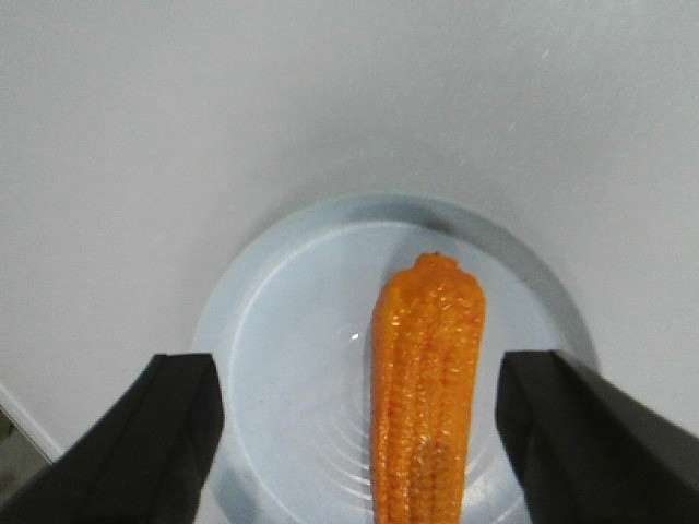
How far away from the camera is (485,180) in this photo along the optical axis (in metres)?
0.247

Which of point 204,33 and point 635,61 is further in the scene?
point 204,33

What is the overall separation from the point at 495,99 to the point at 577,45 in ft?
0.134

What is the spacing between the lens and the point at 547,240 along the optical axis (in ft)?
0.800

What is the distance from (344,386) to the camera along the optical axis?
0.259m

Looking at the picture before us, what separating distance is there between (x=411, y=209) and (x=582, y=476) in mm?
181

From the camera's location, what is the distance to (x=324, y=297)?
25.7 centimetres

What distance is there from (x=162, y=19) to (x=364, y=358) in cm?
19.3

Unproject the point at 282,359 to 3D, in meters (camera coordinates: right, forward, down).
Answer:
(-0.031, 0.262, 0.054)

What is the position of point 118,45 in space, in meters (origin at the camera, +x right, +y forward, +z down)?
(-0.113, 0.271, -0.102)

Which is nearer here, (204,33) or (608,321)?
(608,321)

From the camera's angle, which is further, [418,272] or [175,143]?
[175,143]

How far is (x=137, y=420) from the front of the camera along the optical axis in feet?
0.288

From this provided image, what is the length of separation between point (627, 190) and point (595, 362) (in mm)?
78

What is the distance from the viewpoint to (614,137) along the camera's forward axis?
0.783ft

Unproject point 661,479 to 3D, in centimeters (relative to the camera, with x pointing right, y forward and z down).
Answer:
(4.1, 7.0, 3.0)

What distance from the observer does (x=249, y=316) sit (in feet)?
0.862

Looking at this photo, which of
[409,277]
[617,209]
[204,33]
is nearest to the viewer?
[409,277]

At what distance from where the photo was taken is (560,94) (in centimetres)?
24.1

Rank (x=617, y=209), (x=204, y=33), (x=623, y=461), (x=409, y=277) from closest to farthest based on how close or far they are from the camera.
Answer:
(x=623, y=461) < (x=409, y=277) < (x=617, y=209) < (x=204, y=33)

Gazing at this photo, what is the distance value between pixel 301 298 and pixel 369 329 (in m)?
0.036

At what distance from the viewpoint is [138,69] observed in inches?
10.64

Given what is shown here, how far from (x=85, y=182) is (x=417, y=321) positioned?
0.611 feet
